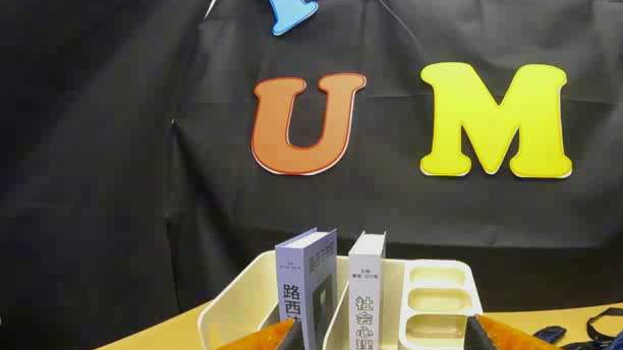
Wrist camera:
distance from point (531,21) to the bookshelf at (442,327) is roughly 818 millimeters
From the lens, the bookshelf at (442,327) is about 320 millimeters away.
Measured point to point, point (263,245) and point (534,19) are 972 millimeters apart.
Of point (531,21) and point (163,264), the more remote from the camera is point (163,264).
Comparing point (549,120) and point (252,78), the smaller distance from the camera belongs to point (549,120).
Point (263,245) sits 805 millimeters from the camera.
